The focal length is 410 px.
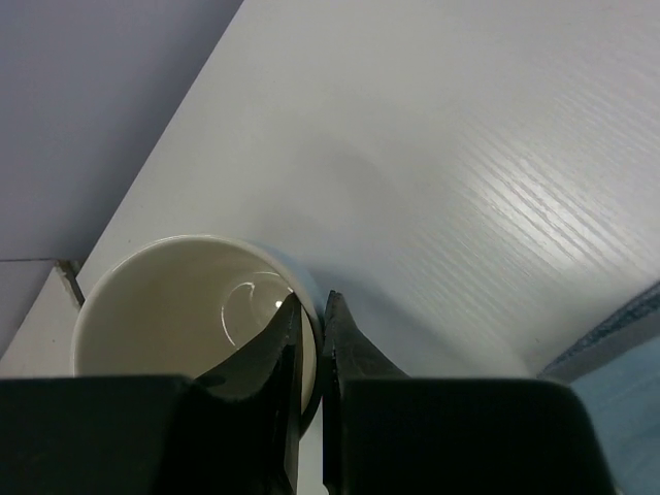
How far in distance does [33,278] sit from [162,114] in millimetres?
201

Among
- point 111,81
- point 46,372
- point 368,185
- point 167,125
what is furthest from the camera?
point 46,372

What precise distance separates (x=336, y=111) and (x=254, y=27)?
10.6 centimetres

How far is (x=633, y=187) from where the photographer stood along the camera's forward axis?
0.530 feet

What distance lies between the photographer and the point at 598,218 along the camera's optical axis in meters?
0.167

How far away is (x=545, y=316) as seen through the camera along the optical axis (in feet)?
0.569

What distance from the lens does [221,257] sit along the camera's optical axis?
0.176 metres

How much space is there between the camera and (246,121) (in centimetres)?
28.1

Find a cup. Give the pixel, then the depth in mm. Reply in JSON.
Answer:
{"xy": [175, 309], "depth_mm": 176}

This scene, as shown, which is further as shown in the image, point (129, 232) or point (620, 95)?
point (129, 232)

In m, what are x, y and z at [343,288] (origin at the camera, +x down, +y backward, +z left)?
(0.021, -0.228, -0.007)

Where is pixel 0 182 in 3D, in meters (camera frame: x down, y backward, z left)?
(-0.051, -0.300, 0.247)

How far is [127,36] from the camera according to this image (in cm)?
28.2

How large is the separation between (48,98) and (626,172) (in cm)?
34.5

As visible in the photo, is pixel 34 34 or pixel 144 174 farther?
pixel 144 174

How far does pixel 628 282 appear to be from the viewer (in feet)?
0.522

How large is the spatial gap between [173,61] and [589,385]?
0.337 metres

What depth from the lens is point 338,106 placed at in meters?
0.241
